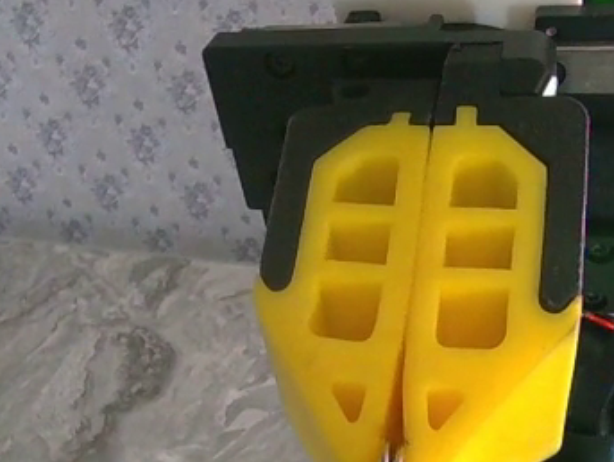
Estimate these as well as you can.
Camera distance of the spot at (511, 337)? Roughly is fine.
about 10 centimeters
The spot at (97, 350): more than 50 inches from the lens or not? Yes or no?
no
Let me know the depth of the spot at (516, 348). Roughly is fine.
about 10 centimeters
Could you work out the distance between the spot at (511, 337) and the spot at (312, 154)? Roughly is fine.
about 5 centimeters
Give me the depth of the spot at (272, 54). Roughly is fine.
about 14 centimeters
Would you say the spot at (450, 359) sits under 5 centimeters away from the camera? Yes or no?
no
